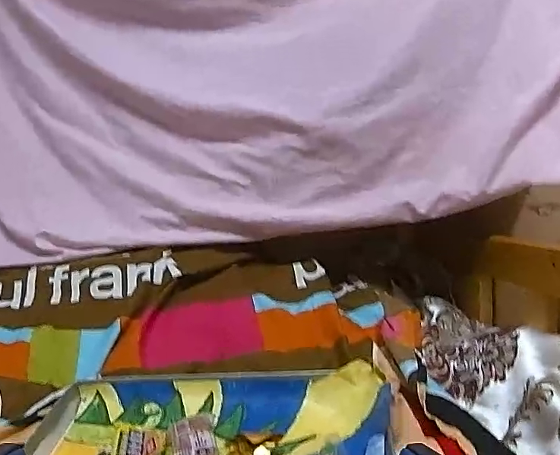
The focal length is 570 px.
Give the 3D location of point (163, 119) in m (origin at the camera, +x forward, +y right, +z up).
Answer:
(0.860, -0.176, 0.170)

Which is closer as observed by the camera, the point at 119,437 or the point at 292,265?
the point at 119,437

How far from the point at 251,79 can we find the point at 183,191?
19.5 centimetres

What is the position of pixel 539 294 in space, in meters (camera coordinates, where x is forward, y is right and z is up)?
(0.632, 0.314, -0.070)

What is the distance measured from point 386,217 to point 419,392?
29.7 centimetres

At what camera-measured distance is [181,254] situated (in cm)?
78.6

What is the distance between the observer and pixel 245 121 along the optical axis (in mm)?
807

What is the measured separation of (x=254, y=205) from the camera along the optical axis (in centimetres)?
80.8

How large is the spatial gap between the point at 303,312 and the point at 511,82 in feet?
1.396

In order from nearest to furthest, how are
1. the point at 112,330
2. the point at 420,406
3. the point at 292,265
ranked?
the point at 420,406 → the point at 112,330 → the point at 292,265

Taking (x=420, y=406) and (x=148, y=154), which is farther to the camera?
(x=148, y=154)

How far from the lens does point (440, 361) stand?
61.8 centimetres

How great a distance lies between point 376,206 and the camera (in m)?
0.773

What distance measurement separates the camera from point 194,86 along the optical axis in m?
0.845

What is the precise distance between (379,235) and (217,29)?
0.448 m

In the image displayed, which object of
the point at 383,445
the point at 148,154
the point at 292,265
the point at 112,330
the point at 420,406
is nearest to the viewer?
the point at 383,445

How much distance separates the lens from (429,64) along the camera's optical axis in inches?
29.57

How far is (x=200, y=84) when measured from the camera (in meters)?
0.843

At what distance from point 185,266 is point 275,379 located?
22.8cm

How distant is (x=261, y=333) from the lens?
671mm

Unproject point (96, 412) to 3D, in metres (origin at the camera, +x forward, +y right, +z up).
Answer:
(0.597, -0.207, -0.208)

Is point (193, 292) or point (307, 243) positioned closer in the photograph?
point (193, 292)

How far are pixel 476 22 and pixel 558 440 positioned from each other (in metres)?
0.585
